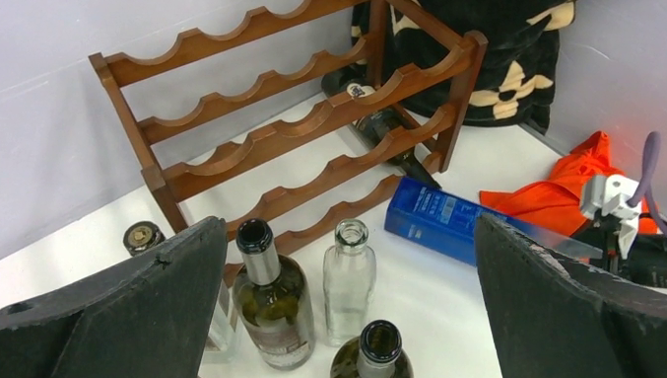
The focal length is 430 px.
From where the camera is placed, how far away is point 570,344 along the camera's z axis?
8.2 centimetres

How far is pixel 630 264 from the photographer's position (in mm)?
419

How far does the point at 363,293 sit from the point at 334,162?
19.4 cm

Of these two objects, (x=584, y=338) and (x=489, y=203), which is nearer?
(x=584, y=338)

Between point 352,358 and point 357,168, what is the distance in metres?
0.275

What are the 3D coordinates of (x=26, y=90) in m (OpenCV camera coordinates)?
(-0.377, -0.121, 0.533)

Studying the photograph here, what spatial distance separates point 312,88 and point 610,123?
1.794ft

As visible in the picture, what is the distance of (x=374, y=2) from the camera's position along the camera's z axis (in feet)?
2.187

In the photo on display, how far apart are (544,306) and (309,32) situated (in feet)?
2.417

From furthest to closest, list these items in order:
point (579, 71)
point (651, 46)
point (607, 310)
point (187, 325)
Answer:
point (579, 71) → point (651, 46) → point (187, 325) → point (607, 310)

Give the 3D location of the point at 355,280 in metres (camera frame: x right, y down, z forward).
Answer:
(0.021, 0.087, 0.410)

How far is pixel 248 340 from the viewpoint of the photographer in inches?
22.68

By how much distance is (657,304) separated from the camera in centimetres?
7.1

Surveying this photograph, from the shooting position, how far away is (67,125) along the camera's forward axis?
595 millimetres

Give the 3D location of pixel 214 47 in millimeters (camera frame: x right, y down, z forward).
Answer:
(-157, -187, 564)

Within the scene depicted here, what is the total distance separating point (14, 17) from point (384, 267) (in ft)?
1.807

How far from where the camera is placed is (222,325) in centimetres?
47.9

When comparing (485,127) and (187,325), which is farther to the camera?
(485,127)

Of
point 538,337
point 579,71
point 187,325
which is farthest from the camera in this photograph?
point 579,71

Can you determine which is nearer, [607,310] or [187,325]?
[607,310]

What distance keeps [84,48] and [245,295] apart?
0.388 meters

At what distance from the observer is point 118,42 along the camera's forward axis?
0.565 meters

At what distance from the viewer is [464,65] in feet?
1.789
